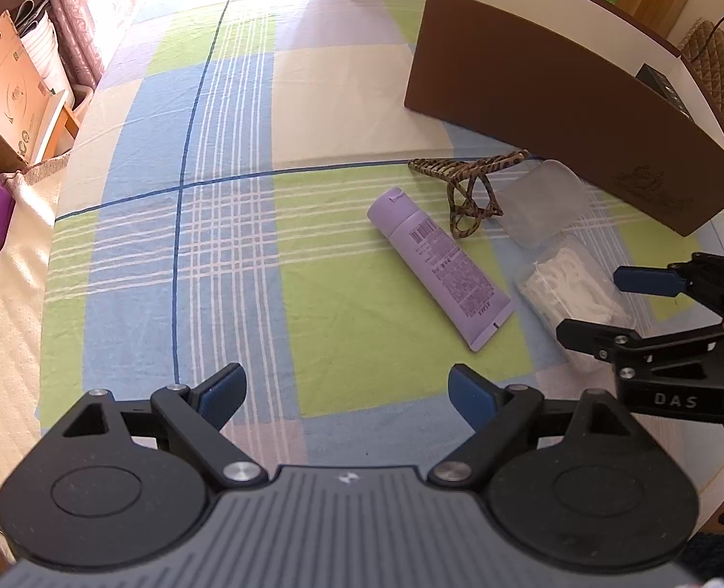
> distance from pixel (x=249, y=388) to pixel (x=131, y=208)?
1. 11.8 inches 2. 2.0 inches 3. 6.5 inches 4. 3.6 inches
3.
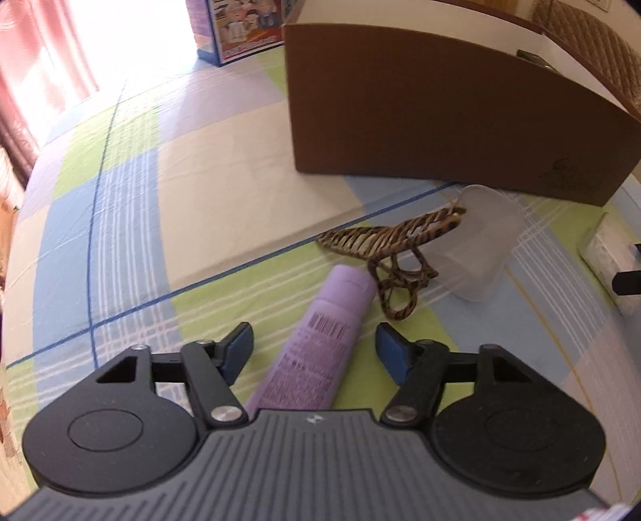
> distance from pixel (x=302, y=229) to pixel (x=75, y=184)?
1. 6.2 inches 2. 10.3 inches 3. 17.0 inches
2.
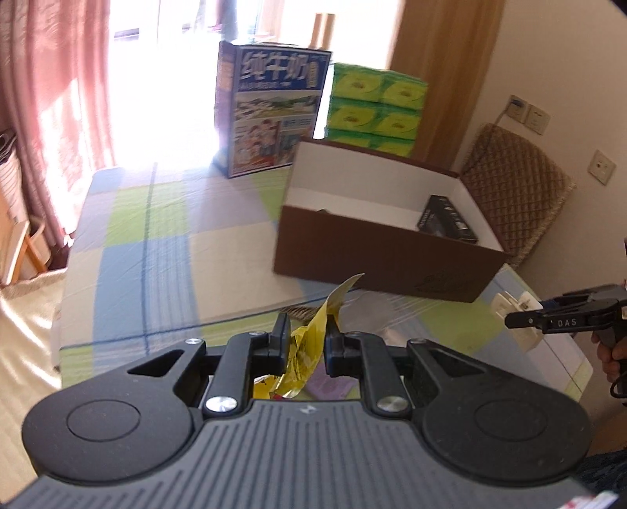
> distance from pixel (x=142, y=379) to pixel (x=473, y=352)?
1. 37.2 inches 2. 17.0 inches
2.
